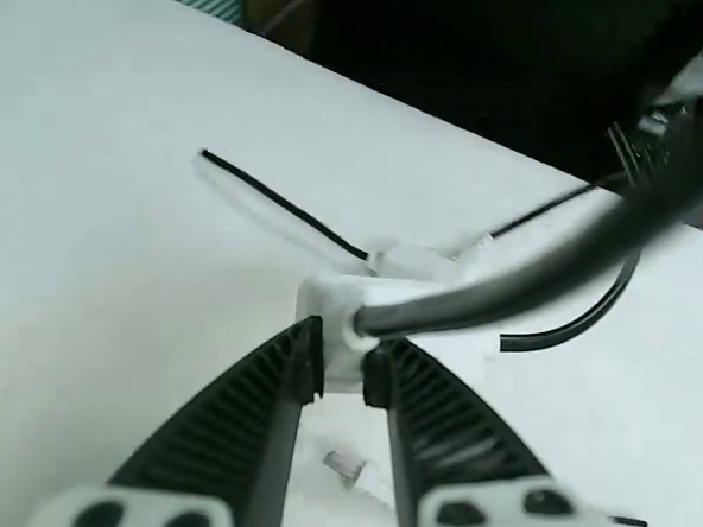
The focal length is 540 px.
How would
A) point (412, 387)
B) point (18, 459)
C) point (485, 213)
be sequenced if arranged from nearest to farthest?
1. point (412, 387)
2. point (18, 459)
3. point (485, 213)

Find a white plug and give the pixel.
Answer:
[334, 311]

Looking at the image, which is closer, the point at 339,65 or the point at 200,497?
the point at 200,497

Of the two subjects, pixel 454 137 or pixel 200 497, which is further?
pixel 454 137

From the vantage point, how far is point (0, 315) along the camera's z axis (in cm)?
28.6

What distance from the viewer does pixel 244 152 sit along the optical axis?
36.1 centimetres

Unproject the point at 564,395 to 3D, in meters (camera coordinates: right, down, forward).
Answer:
(0.115, 0.071, 0.292)

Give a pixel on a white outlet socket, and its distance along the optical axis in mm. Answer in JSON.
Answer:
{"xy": [410, 264], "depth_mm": 297}

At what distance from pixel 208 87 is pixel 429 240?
198mm

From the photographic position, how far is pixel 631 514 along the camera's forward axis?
0.262 m

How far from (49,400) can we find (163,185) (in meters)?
0.141

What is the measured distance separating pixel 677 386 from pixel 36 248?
14.54 inches

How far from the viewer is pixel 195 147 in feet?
1.178

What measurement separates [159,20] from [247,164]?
16.6 centimetres

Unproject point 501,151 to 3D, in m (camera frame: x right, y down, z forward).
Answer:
(0.108, -0.080, 0.385)

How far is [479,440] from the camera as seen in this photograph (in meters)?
0.091

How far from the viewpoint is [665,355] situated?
312 mm

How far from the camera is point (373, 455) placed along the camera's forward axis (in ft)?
0.864

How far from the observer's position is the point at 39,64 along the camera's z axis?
386 millimetres
